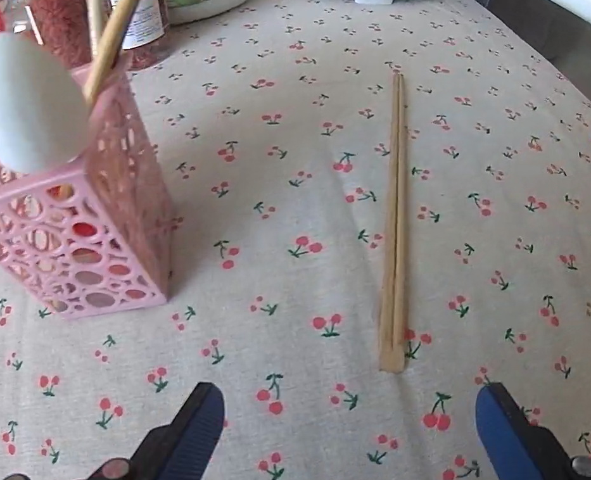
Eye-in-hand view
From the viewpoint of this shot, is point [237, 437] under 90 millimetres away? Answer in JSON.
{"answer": false}
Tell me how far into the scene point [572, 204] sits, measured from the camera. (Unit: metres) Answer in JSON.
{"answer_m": 0.214}
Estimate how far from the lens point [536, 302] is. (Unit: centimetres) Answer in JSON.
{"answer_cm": 17.7}
